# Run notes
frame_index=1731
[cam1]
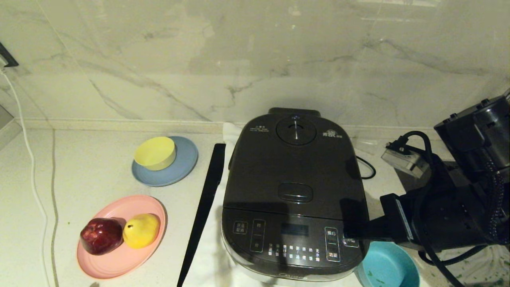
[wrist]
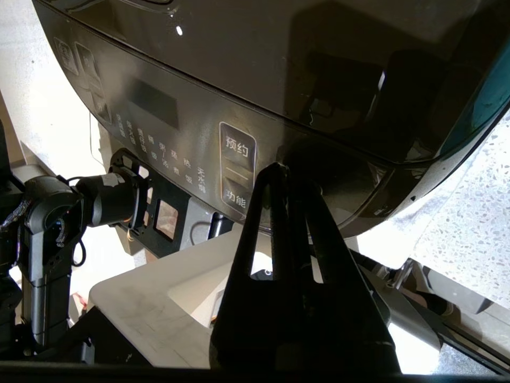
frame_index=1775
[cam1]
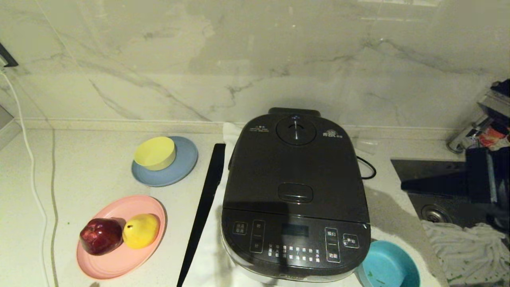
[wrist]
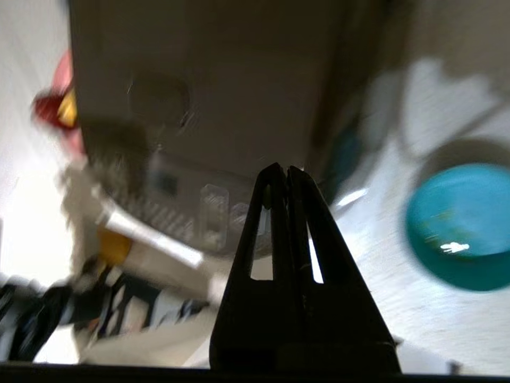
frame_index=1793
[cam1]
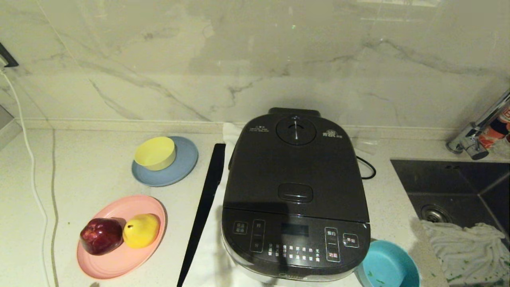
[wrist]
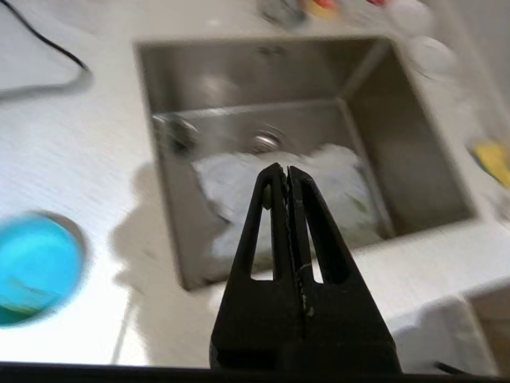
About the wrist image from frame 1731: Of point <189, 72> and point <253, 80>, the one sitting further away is point <189, 72>.
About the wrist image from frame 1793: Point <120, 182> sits 46.2 cm from the camera.
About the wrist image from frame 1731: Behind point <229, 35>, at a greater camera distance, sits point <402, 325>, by 23.7 cm.
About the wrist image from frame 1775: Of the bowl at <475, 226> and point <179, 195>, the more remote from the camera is the bowl at <475, 226>.
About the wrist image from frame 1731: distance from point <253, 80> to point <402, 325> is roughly 32.8 cm
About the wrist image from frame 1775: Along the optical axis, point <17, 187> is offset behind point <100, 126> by 60.3 cm.
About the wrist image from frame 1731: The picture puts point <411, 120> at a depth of 8.7 cm.
